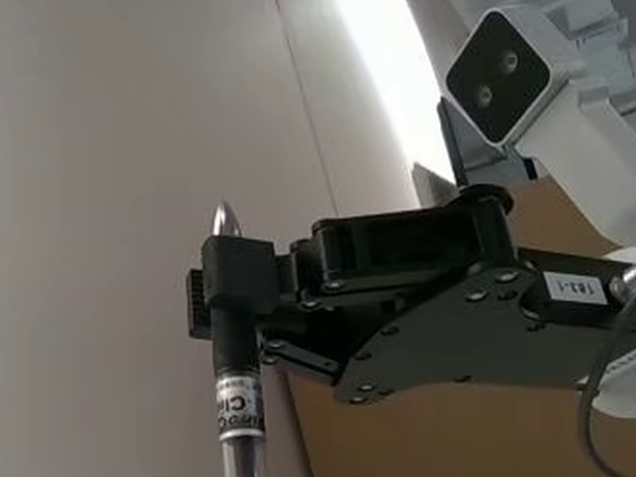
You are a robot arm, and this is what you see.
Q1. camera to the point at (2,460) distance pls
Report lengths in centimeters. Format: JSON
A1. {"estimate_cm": 56.8}

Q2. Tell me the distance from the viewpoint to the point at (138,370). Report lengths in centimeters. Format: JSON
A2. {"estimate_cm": 77.0}

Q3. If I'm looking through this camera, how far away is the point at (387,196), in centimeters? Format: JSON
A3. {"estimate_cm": 186.0}

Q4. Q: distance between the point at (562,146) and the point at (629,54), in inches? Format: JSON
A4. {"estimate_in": 174.7}

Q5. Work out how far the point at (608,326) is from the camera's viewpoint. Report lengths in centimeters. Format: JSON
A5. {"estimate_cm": 23.9}

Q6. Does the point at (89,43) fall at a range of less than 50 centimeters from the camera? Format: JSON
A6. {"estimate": false}

